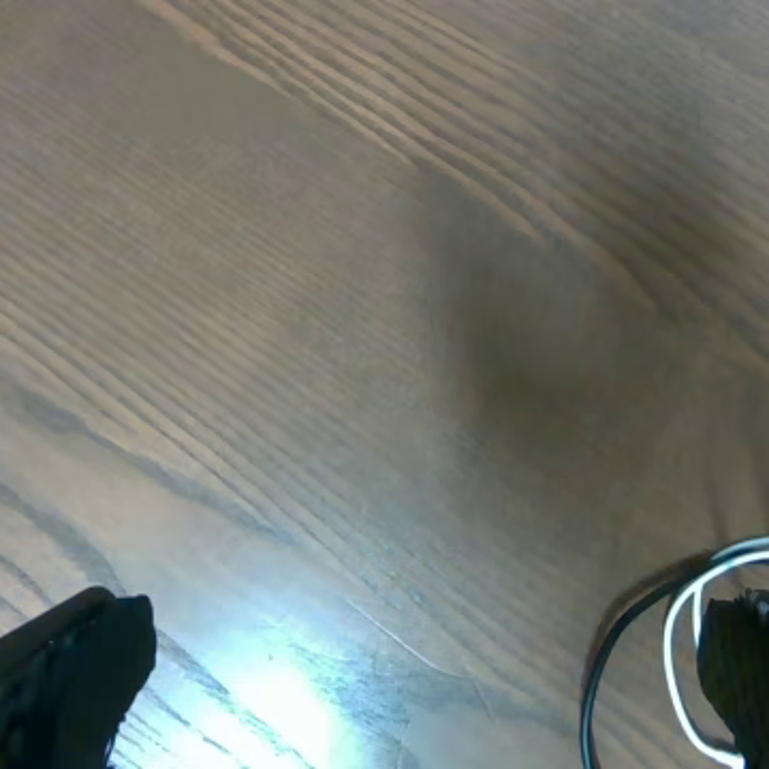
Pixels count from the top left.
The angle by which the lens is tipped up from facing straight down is 12 degrees.
